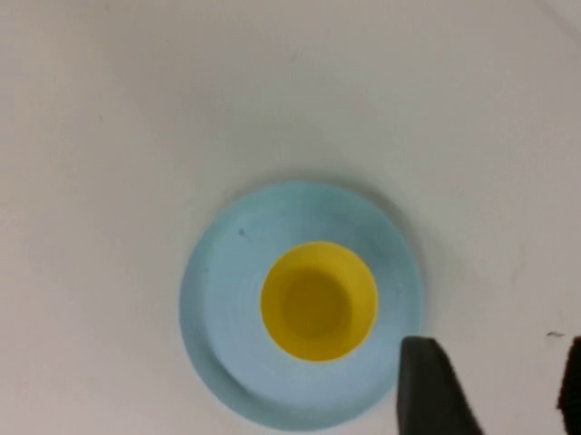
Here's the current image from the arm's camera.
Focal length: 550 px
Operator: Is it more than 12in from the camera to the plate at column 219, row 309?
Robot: Yep.
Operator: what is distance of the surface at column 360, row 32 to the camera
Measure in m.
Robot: Close to 0.461m.
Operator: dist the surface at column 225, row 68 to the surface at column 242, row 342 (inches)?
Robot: It's about 8.9in.
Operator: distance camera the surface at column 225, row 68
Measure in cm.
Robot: Somewhere near 45.9cm.
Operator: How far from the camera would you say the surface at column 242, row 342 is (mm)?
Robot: I'd estimate 429mm.
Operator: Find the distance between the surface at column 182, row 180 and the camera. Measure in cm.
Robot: Close to 44.4cm.
